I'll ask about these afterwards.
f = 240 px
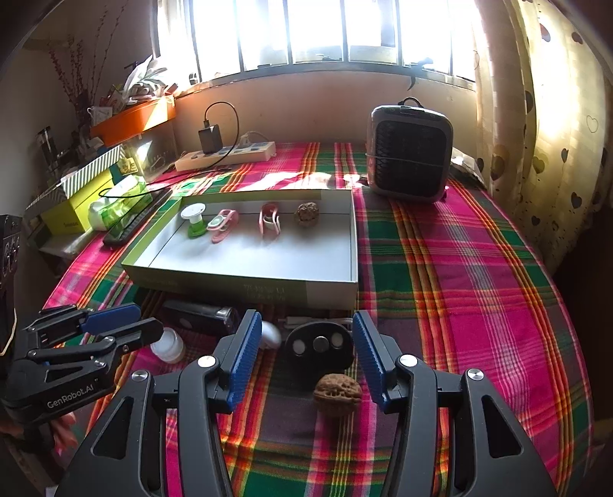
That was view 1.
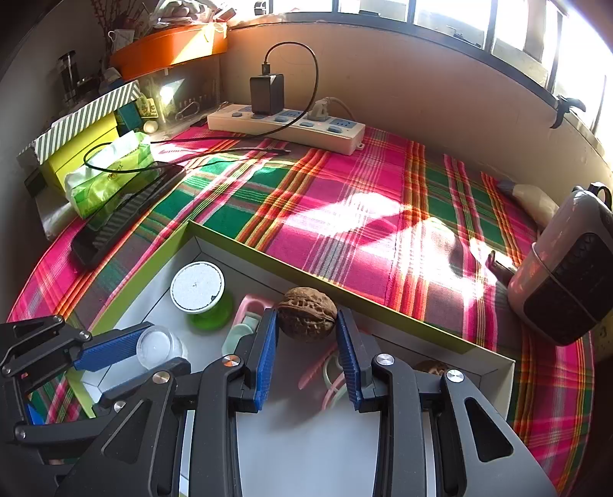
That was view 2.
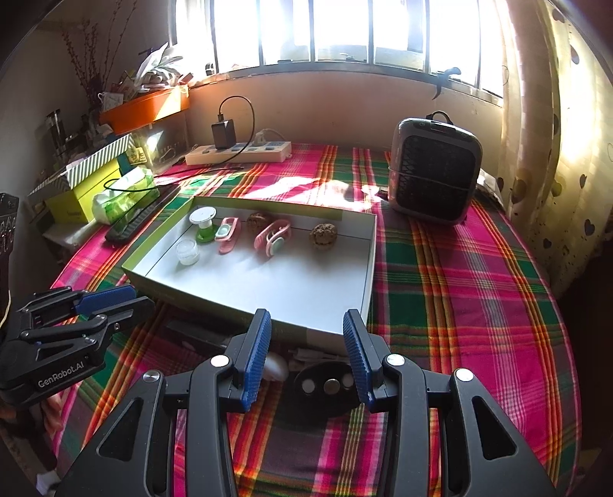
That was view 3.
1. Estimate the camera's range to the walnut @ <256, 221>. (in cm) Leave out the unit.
25.9
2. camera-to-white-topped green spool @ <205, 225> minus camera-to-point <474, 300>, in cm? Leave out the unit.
6.8
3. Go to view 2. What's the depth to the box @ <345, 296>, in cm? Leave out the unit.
12.7
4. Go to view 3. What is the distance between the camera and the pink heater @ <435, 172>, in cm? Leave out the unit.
23.7
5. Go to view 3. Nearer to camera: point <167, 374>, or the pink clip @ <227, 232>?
point <167, 374>
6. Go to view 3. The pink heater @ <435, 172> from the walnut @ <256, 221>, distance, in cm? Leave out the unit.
21.8
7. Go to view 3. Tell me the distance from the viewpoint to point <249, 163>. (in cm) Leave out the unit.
45.9
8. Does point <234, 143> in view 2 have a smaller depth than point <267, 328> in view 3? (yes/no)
no
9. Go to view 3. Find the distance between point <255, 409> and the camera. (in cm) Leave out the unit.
13.8
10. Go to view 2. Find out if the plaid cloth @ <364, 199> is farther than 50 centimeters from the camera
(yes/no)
no
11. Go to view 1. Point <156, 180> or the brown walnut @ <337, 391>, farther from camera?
point <156, 180>
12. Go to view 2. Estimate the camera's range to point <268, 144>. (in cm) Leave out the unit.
29.6
